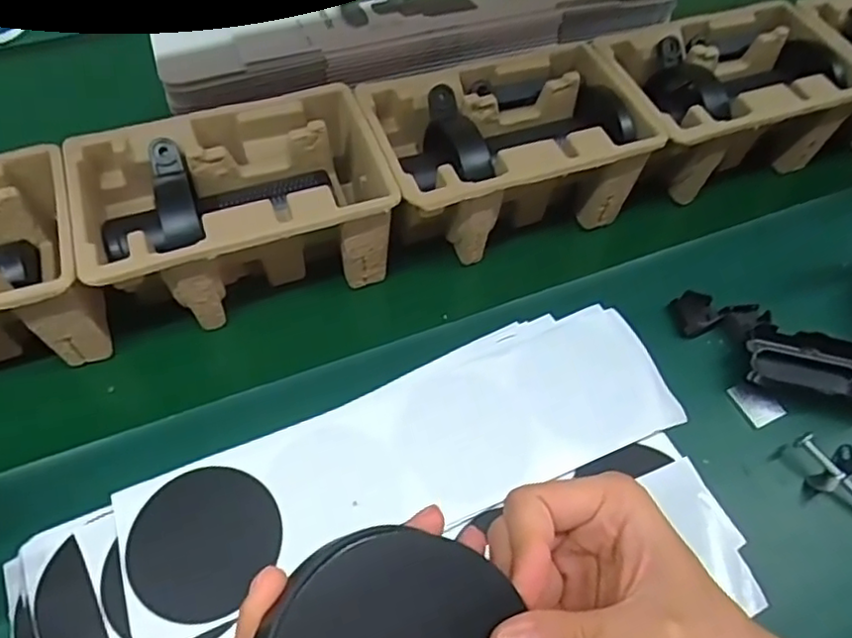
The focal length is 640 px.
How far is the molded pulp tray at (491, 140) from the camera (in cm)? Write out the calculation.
Endpoints: (396, 219), (667, 140)
Real span ~ 24.9 cm
Span in pixels = sqrt((667 - 396)**2 + (219 - 140)**2) = 282 px
Distance = focal length * real span / span in pixels = 640 * 24.9 / 282 = 56.5 cm
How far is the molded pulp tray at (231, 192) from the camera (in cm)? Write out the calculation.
Endpoints: (74, 250), (398, 184)
Real span ~ 26.4 cm
Span in pixels = sqrt((398 - 74)**2 + (250 - 184)**2) = 331 px
Distance = focal length * real span / span in pixels = 640 * 26.4 / 331 = 51.0 cm
